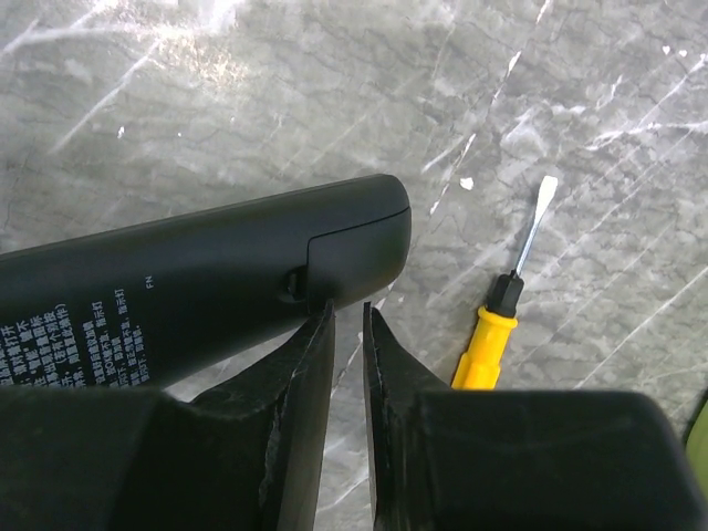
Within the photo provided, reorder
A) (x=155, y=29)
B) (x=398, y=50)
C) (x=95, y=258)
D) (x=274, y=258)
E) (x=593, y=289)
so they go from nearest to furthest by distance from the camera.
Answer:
(x=95, y=258) < (x=274, y=258) < (x=155, y=29) < (x=398, y=50) < (x=593, y=289)

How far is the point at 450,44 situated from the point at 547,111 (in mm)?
57

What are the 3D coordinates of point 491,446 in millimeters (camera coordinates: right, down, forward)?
(9, 13, 31)

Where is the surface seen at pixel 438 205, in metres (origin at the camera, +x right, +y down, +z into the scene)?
(0.035, -0.027, 0.199)

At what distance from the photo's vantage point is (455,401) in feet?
0.110

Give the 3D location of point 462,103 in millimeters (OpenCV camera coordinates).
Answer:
(44, -70, 190)

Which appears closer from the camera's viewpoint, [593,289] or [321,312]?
[321,312]

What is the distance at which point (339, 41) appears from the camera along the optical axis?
171 millimetres

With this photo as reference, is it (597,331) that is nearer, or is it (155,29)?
(155,29)

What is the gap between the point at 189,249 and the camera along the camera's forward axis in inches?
4.40

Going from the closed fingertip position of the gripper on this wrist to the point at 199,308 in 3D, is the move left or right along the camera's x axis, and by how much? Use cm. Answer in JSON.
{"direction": "left", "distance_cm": 3.8}

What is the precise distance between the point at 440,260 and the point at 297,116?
0.299 feet

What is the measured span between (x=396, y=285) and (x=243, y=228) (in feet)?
0.316

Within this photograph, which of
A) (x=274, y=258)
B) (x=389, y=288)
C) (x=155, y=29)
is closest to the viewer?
(x=274, y=258)

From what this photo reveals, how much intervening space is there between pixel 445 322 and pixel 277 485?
0.161 metres

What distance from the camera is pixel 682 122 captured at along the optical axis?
0.224 m

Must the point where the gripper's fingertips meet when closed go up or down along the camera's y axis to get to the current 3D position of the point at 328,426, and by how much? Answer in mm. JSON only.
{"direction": "down", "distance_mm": 61}

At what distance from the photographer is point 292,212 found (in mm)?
135

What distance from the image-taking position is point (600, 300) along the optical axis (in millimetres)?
238

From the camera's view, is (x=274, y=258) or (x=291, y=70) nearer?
(x=274, y=258)

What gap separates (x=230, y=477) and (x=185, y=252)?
72mm

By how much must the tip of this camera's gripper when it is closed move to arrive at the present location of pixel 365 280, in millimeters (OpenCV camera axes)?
(7, -12, 5)

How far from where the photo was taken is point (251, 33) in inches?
6.37

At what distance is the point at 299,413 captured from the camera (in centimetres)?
7.9

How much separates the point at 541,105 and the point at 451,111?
0.046 m

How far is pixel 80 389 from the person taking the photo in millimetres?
35

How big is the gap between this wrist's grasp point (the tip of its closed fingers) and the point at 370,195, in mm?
44
